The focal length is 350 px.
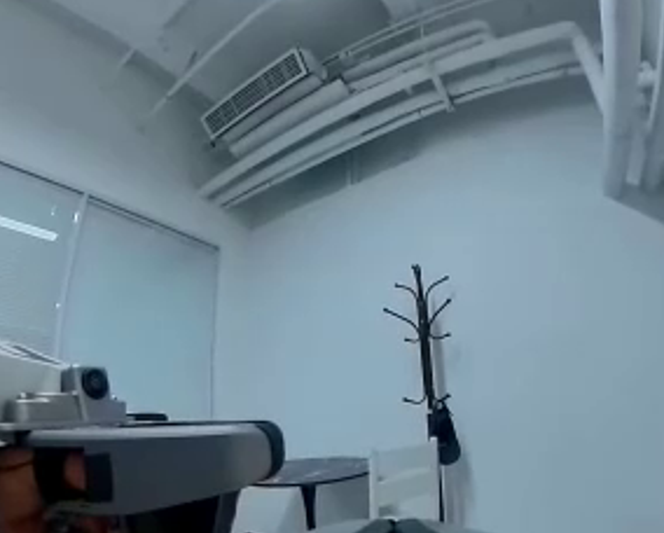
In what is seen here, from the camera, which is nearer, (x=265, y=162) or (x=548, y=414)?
(x=548, y=414)

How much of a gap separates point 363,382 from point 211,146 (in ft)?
7.79

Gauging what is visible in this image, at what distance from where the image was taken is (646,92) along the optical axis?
1146 millimetres

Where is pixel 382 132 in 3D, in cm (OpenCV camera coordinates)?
(30.1, -86.6, 225.0)

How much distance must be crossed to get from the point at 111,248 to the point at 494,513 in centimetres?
277.2

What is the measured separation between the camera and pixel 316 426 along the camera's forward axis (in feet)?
6.88

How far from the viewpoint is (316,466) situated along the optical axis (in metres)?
1.63

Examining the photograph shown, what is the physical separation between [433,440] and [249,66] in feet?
8.85

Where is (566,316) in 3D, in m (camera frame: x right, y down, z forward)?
(1.122, 0.202, 1.449)

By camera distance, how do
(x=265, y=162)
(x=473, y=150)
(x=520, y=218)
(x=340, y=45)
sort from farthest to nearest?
(x=265, y=162) > (x=340, y=45) > (x=473, y=150) > (x=520, y=218)

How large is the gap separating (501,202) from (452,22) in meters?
1.12

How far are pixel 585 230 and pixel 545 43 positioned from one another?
3.280 feet

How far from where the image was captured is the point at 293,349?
7.907ft

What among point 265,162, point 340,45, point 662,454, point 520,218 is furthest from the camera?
point 265,162

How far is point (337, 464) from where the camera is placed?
5.406ft

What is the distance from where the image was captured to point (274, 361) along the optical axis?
2490 mm

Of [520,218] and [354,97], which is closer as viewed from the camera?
[520,218]

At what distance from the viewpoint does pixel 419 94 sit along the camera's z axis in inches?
80.55

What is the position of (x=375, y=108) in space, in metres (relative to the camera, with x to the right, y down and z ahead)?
(0.252, -1.017, 2.241)

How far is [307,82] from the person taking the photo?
7.095 ft

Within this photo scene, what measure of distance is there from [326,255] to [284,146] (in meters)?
0.80

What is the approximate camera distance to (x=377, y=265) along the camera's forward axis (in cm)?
221.5

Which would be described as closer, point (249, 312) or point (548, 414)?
point (548, 414)
